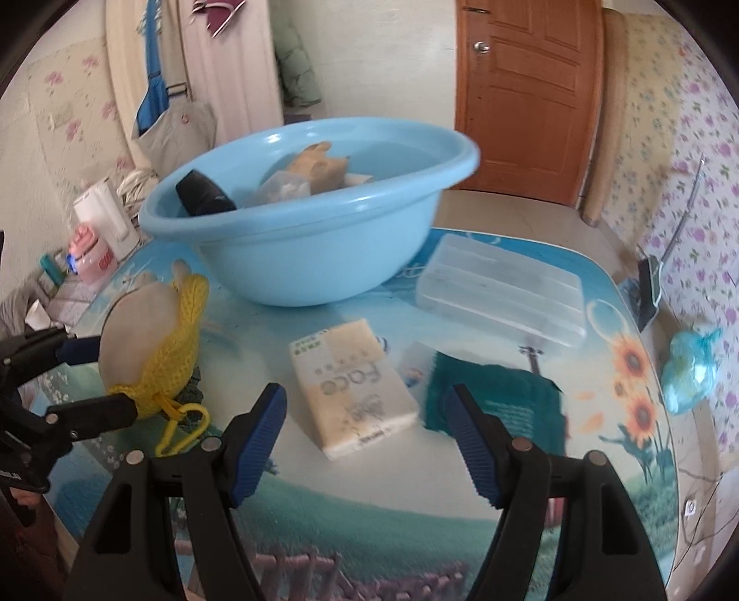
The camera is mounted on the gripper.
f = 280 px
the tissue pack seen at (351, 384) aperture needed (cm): 4
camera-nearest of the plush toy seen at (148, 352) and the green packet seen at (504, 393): plush toy
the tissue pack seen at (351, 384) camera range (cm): 13
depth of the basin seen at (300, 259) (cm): 14
